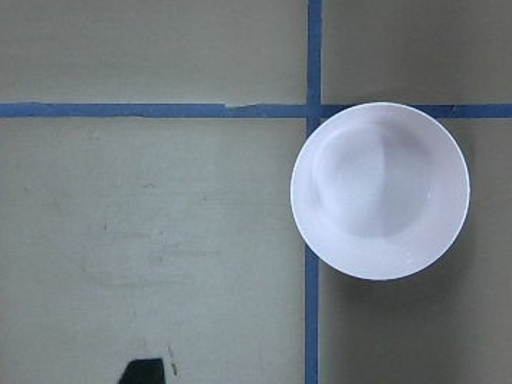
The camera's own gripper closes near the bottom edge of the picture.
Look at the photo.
Is the pink bowl at 381,192 to the gripper's left or to its right? Right
how far forward must the claw go to be level with the pink bowl at 381,192
Measure in cm. Around 32.3 cm
